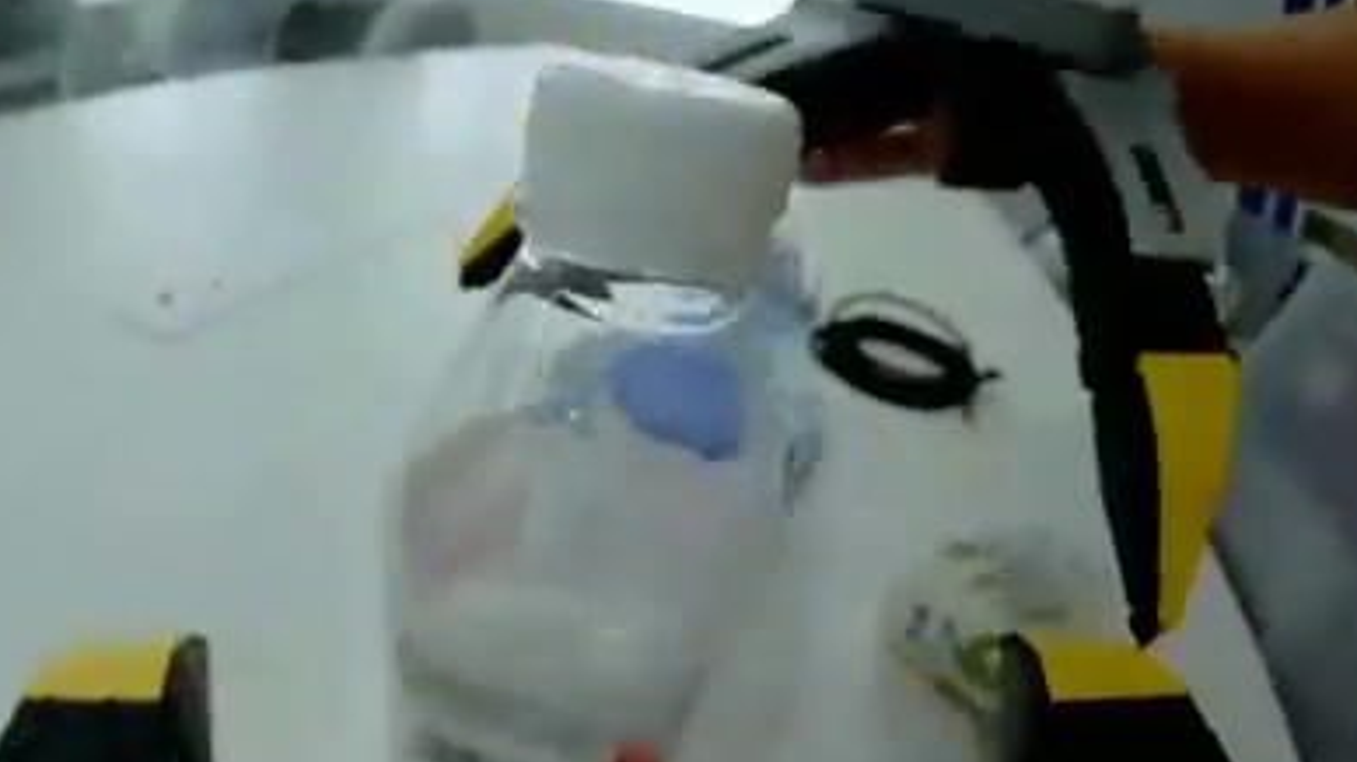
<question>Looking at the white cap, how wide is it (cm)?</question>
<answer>2.8 centimetres.</answer>
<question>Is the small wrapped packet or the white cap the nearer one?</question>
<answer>The white cap.</answer>
